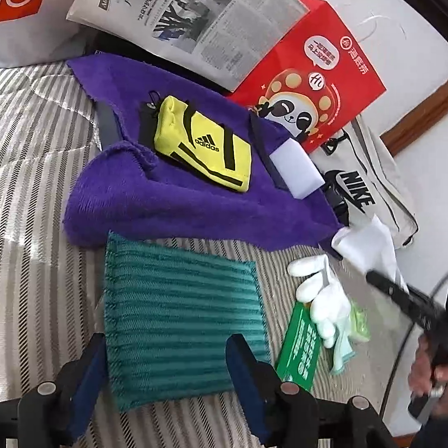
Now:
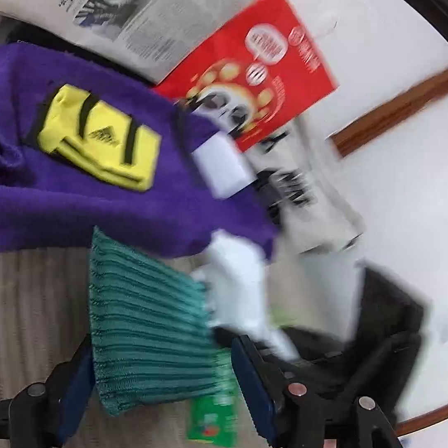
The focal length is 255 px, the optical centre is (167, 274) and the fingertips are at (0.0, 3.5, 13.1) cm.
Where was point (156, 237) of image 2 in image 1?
[264, 233]
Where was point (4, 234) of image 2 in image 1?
[147, 222]
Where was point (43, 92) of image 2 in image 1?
[139, 100]
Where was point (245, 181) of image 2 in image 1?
[318, 183]
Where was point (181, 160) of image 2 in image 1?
[262, 163]
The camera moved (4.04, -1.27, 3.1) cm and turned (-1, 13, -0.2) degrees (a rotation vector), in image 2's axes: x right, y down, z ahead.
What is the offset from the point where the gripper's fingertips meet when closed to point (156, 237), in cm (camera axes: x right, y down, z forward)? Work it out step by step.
Match in image 1: (264, 233)
Lens distortion: too large to triangulate
Estimated depth ≈ 18.7 cm
Right of the camera = (x - centre x) × depth / focal length = (156 - 167) × 18.7 / 255 = -0.8 cm
Down from the camera = (y - centre y) × depth / focal length = (237 - 274) × 18.7 / 255 = -2.7 cm
From the fingertips = (right, down, depth) - fingertips = (-0.8, -2.7, 18.7) - (0.0, 3.5, 13.1) = (-0.8, -6.2, 5.6) cm
If I closed now, would that point be between the fingertips? no
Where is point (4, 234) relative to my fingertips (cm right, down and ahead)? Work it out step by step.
Match in image 1: (147, 222)
Lens distortion: too large to triangulate
Estimated depth ≈ 11.3 cm
Right of the camera ≈ -8.6 cm
Down from the camera ≈ -2.1 cm
From the fingertips = (right, down, depth) - fingertips = (-8.6, -2.1, 11.3) - (0.0, 3.5, 13.1) = (-8.6, -5.6, -1.8) cm
If I closed now, would that point be between the fingertips? no
